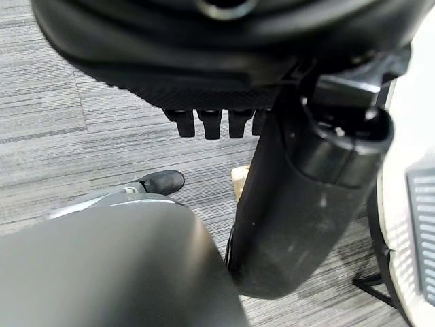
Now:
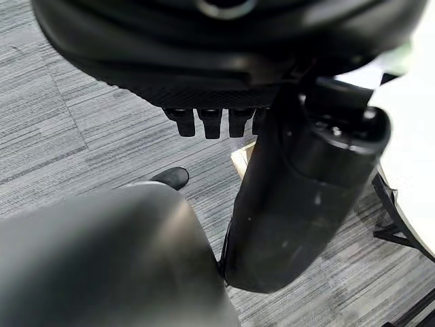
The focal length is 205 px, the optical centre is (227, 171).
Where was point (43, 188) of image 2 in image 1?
[28, 160]
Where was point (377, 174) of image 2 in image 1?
[379, 232]
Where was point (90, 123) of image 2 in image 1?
[96, 105]
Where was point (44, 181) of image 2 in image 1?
[31, 153]
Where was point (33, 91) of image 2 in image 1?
[45, 59]
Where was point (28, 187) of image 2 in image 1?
[12, 156]
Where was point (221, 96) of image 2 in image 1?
on the gripper
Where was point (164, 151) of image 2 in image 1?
[164, 151]
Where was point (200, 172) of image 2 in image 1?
[197, 180]
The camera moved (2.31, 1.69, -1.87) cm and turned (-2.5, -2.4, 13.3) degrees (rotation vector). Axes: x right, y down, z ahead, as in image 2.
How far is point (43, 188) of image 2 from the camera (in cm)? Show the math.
In image 1: (28, 160)
Lens distortion: small
Without the rotation = (28, 160) rotated by (2.5, 2.4, -13.3) degrees = (46, 195)
Parallax in y = 195 - 188 = 7 px, too small to triangulate
Estimated depth: about 54.6 cm
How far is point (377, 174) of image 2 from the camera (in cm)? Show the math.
In image 1: (379, 232)
Lens distortion: small
Without the rotation = (379, 232) rotated by (2.5, 2.4, -13.3) degrees = (401, 186)
Parallax in x = 401 - 377 = 24 px
Pixels from centre = 401 - 227 = 174 px
Depth = (focal length * move right - pixels from centre * move ahead) / parallax = (205 * 2.31 - 174 * (-1.87)) / 24 = (473.55 - (-325.38)) / 24 = 798.93 / 24 = 33.3 cm
